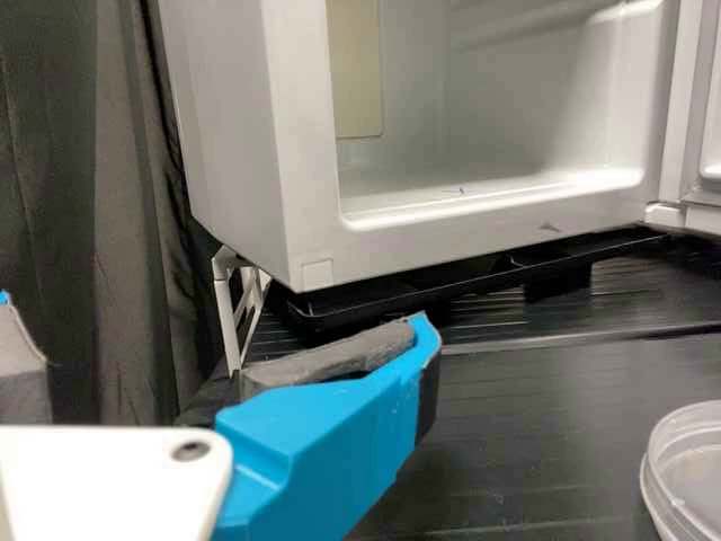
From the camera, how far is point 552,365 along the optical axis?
270 millimetres

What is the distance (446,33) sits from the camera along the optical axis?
0.589 metres

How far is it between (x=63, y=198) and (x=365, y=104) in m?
0.434

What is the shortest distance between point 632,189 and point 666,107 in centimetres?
6.4

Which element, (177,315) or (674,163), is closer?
(674,163)

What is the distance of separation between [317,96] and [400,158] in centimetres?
36.4

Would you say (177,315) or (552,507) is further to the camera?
(177,315)

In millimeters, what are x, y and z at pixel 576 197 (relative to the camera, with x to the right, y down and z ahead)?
(161, -50, 371)

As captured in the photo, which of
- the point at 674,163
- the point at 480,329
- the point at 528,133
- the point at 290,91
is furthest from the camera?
the point at 528,133

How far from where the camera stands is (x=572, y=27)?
17.09 inches

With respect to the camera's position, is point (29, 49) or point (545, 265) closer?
point (545, 265)

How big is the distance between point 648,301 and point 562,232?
0.072m

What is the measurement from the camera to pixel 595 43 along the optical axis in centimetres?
41.6

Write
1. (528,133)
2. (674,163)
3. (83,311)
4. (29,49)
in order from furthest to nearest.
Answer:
(83,311)
(29,49)
(528,133)
(674,163)

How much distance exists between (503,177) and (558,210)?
6.22 inches

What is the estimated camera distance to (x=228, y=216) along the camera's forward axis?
1.215ft

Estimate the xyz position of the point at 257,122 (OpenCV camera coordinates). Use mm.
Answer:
(-54, -80, 280)

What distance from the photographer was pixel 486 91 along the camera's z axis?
0.552 meters

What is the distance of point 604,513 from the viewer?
0.556 ft

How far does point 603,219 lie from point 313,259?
237mm

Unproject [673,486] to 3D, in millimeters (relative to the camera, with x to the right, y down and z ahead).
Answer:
(106, 74, 170)

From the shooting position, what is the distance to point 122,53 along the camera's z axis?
0.674 m

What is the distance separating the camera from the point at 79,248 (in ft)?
2.366
